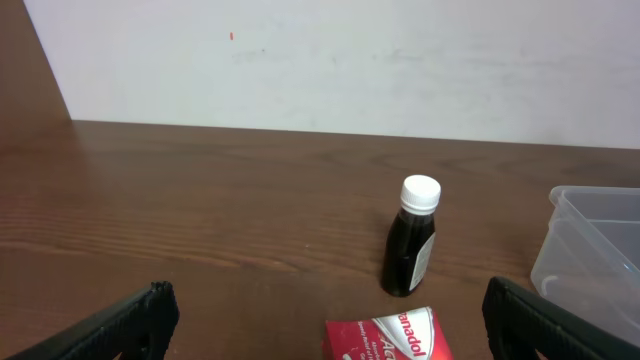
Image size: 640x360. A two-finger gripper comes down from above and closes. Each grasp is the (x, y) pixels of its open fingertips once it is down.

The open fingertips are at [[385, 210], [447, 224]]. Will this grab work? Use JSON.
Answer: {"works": true}

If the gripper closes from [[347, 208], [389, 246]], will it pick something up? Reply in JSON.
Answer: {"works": false, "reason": "misses"}

